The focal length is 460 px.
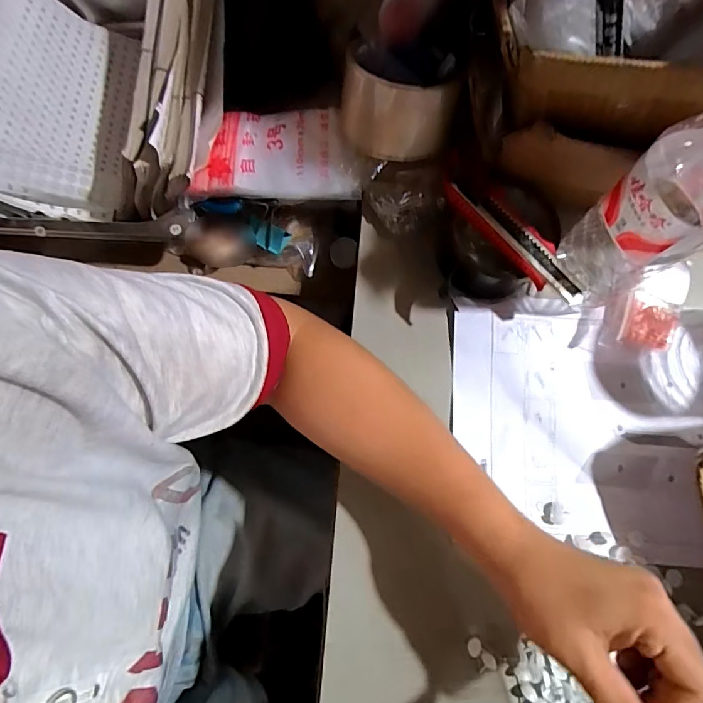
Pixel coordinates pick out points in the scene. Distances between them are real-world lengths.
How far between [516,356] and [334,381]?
16.9cm

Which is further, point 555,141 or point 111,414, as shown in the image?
point 555,141

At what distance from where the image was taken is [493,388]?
383 mm

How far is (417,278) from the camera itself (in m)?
0.406

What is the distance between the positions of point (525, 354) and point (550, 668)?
23.0 centimetres

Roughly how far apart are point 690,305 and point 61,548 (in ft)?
1.635

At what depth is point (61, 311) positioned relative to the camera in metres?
0.205

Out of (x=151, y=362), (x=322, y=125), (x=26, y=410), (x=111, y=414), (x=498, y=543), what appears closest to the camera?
(x=26, y=410)

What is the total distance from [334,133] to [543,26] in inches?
6.78

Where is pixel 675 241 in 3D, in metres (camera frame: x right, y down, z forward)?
(0.186, -0.064, 0.267)

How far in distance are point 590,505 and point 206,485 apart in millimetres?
371

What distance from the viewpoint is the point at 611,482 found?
1.210 ft

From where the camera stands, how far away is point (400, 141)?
34.9 centimetres

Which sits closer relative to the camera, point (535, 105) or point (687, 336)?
point (535, 105)

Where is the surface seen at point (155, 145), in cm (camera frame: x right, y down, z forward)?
(-15.5, -16.3, 35.9)

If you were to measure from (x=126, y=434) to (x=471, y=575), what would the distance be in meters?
0.269

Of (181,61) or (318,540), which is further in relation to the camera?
(318,540)

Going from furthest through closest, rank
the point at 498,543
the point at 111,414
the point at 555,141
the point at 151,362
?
the point at 555,141, the point at 498,543, the point at 151,362, the point at 111,414

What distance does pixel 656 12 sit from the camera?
0.273 meters

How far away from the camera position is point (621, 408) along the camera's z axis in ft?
1.256

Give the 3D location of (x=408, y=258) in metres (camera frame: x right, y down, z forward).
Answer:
(0.050, -0.084, 0.410)

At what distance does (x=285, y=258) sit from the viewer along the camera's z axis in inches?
18.90

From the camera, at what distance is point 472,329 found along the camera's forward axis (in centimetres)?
38.9
